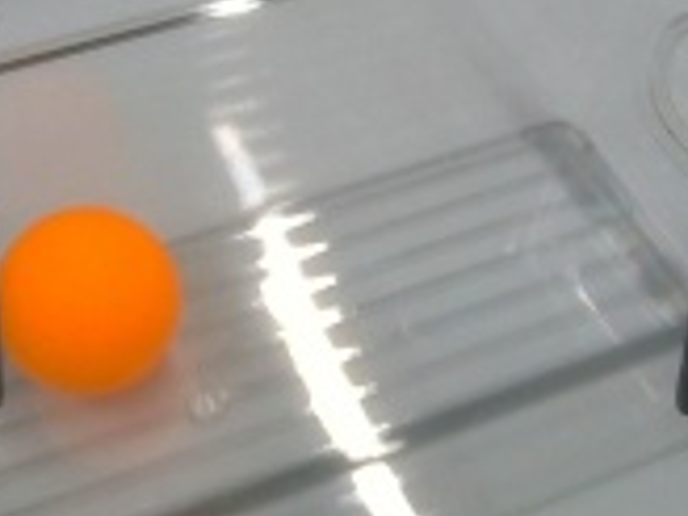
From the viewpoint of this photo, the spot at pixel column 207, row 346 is 21.7 cm away.
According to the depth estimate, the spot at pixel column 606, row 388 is 21.9 cm from the camera.
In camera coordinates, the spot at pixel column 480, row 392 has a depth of 21.6 cm.
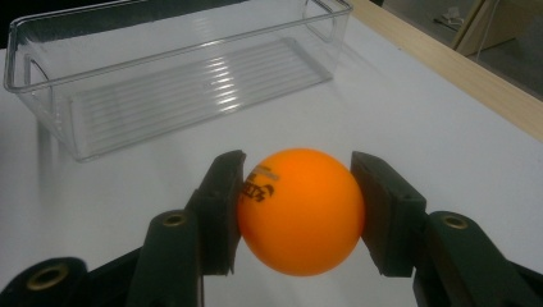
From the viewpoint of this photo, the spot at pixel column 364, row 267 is 17.7 cm away.
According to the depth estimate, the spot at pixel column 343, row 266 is 17.7 cm from the camera.
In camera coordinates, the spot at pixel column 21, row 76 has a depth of 18.4 cm.
